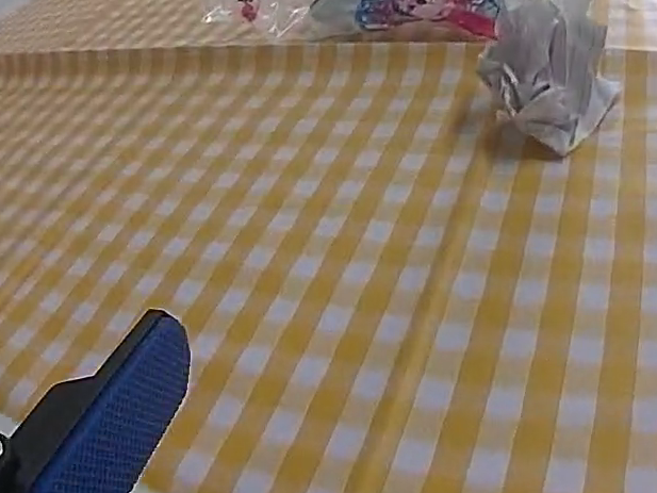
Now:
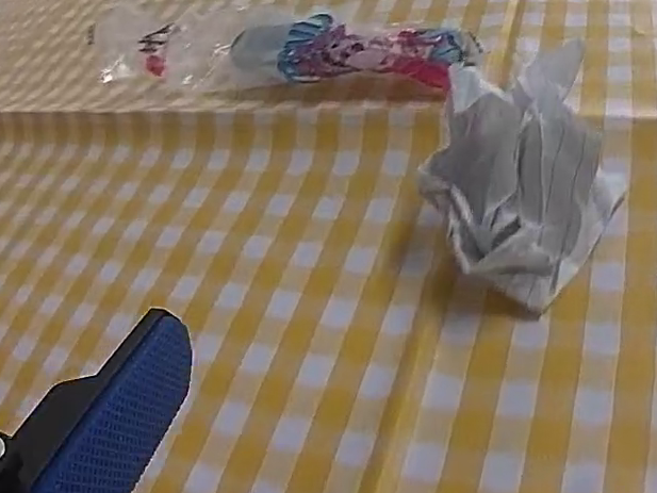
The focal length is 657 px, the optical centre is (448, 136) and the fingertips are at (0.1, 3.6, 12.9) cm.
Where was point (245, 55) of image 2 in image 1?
[324, 11]
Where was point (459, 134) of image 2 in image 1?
[506, 35]
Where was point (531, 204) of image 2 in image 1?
[558, 74]
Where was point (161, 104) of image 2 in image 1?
[255, 41]
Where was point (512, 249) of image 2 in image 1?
[545, 102]
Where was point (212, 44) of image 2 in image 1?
[295, 3]
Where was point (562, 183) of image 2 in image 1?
[580, 61]
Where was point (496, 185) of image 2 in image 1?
[534, 61]
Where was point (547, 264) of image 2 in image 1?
[568, 120]
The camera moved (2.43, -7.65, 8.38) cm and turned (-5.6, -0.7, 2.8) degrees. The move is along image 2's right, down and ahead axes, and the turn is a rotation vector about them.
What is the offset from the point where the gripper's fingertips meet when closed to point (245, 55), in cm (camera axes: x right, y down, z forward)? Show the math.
In image 1: (324, 11)
Lens distortion: small
Corrected for the turn = (324, 11) rotated by (5.6, 0.7, -2.8) degrees = (322, -50)
Parallax in y = -50 - 55 = -105 px
Pixels from centre = -50 - 136 = -186 px
Depth = (focal length * move down - pixels from centre * move ahead) / parallax = (657 * (-7.65) - (-186) * 8.38) / (-105) = (-5026.05 - (-1558.68)) / (-105) = -3467.37 / (-105) = 33.0 cm
Right of the camera ~ -10.6 cm
Down from the camera ~ -4.2 cm
Offset = (right, down, depth) - fingertips = (-10.6, -4.2, 33.0) - (0.1, 3.6, 12.9) = (-10.7, -7.8, 20.1) cm
Would the fingertips close on that exact spot? no
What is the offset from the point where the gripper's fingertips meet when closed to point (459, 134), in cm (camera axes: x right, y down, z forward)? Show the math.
In image 1: (506, 35)
Lens distortion: small
Corrected for the turn = (506, 35) rotated by (5.6, 0.7, -2.8) degrees = (509, -35)
Parallax in y = -35 - 134 = -169 px
Pixels from centre = -35 - 136 = -171 px
Depth = (focal length * move down - pixels from centre * move ahead) / parallax = (657 * (-7.65) - (-171) * 8.38) / (-169) = (-5026.05 - (-1432.98)) / (-169) = -3593.07 / (-169) = 21.3 cm
Right of the camera = (x - centre x) * depth / focal length = (459 - 448) * 21.3 / 657 = 0.4 cm
Down from the camera = (y - centre y) * depth / focal length = (134 - 136) * 21.3 / 657 = -0.1 cm
Offset = (right, down, depth) - fingertips = (0.4, -0.1, 21.3) - (0.1, 3.6, 12.9) = (0.3, -3.7, 8.4) cm
Would the fingertips close on that exact spot? no
